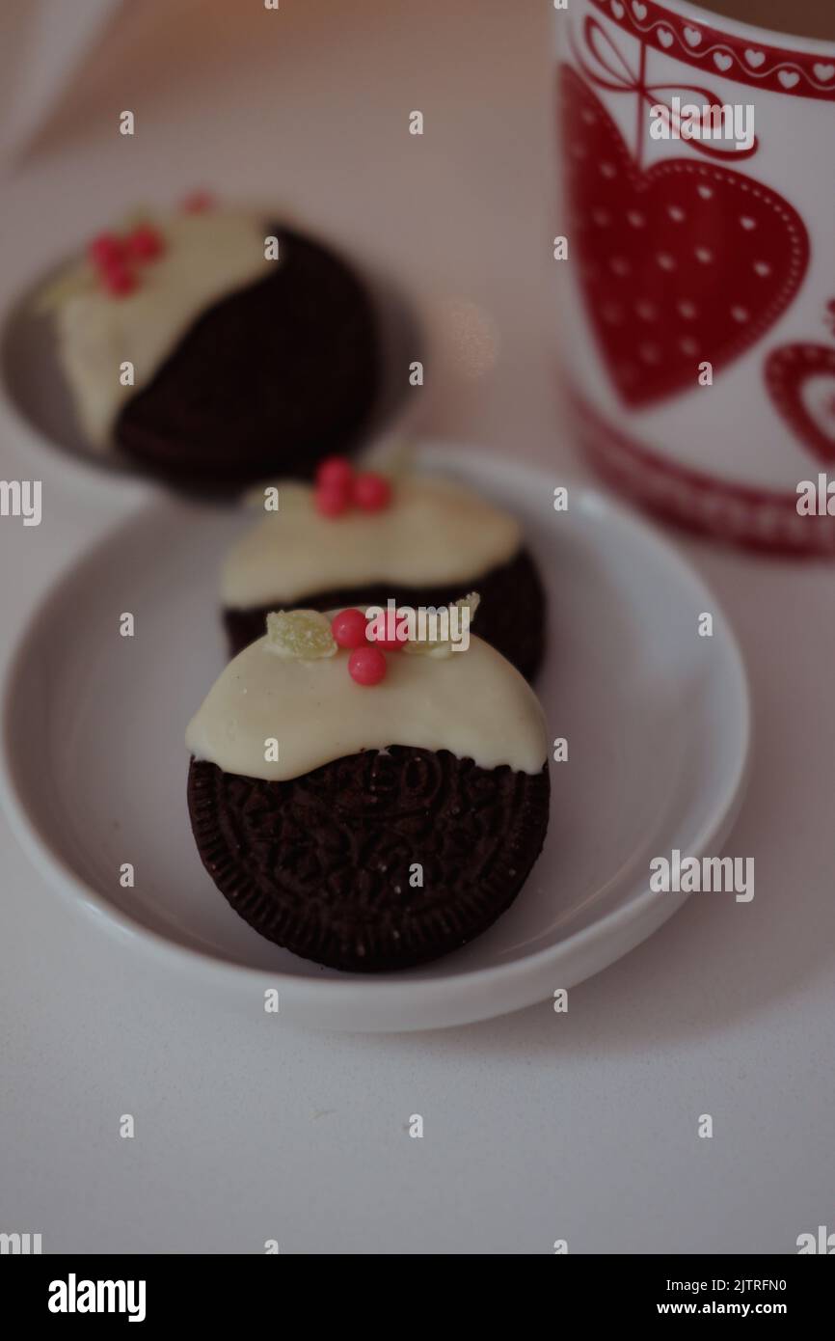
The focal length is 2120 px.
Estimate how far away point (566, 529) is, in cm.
30.9
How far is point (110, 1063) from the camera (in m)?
0.261
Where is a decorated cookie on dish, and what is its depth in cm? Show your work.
Position in the image: (368, 790)
Edge pixels: (189, 728), (540, 846)
Apparent span = √((540 - 189)² + (846 - 728)²) = 370 px
Actual span ≈ 4.5 cm
Distance = focal length · actual span / apparent span = 2120 · 4.5 / 370 = 25.8 cm
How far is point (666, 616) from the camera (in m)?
0.298
